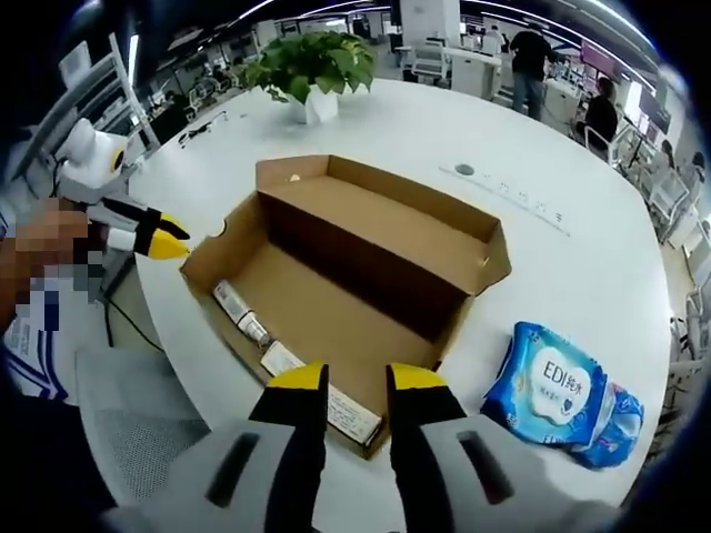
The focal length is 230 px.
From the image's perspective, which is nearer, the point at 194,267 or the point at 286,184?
the point at 194,267

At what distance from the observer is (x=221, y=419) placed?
0.682ft

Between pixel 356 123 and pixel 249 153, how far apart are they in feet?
0.998

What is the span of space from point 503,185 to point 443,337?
1.122 feet

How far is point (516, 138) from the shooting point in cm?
47.2

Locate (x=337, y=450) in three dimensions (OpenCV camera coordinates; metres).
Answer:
(-0.020, 0.197, 0.186)

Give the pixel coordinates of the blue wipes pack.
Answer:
(552, 386)

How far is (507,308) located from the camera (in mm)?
246

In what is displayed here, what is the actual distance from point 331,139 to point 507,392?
0.591 m

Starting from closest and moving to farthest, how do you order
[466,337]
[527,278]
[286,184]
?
[466,337], [527,278], [286,184]

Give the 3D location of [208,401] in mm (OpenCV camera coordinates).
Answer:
(-193, 182, 221)

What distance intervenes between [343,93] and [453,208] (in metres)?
0.769

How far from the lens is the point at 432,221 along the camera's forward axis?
31.0 centimetres

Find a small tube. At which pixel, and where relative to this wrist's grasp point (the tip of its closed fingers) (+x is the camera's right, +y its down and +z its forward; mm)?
(240,312), offset (-151, 6, 128)

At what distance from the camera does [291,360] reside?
0.617 feet

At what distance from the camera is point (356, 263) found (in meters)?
0.257

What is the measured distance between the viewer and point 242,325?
0.246m

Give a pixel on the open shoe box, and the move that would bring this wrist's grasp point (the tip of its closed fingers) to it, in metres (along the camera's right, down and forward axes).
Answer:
(333,283), offset (-0.039, -0.028, 0.165)

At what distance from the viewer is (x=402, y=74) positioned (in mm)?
2652

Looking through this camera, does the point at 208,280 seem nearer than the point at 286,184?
Yes
